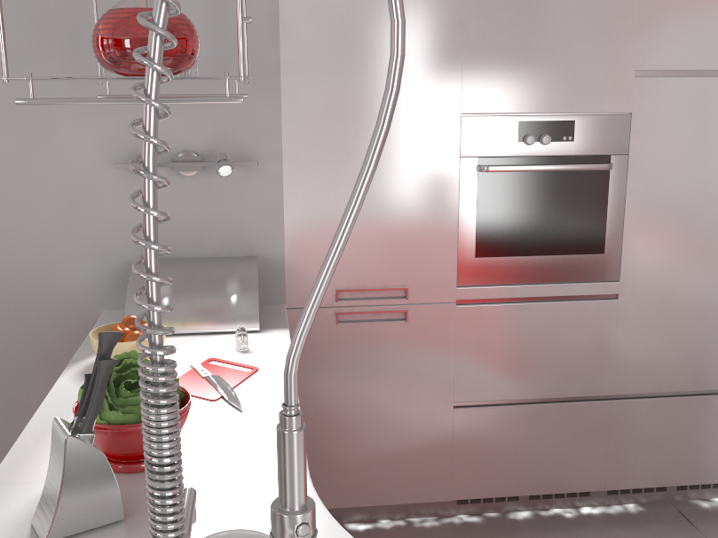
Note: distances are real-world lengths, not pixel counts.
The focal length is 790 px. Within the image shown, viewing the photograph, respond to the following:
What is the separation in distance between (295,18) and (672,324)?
5.69 ft

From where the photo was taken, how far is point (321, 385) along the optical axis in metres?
2.79

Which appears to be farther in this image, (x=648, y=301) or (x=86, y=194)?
(x=648, y=301)

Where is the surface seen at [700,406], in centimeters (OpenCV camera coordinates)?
(129, 52, 300)

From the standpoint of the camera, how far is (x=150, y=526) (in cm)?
73

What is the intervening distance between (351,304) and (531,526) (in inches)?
43.2

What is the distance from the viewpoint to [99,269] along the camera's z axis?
2599mm

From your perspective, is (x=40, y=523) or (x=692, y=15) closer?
(x=40, y=523)

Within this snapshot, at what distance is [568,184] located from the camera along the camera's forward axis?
2.74 m

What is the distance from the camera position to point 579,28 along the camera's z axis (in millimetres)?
2625

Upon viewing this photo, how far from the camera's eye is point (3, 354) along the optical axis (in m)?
2.62

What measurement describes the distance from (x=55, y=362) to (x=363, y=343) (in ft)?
3.45

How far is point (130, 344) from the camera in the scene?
2.04 meters

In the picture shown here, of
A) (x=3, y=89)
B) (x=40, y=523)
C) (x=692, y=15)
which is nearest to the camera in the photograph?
(x=40, y=523)

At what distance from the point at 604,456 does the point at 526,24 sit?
1.62 meters

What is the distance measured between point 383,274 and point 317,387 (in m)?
0.47

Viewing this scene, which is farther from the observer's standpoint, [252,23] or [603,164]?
[603,164]

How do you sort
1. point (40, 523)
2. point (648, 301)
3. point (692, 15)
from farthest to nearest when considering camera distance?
point (648, 301) > point (692, 15) > point (40, 523)

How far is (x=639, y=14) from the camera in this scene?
2.64m

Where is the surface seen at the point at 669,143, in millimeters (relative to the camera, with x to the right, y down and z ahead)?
(1080, -438, 2753)

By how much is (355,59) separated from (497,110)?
51 centimetres

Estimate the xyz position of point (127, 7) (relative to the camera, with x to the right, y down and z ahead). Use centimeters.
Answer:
(-45, -51, 151)

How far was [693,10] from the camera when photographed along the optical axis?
2.66 metres
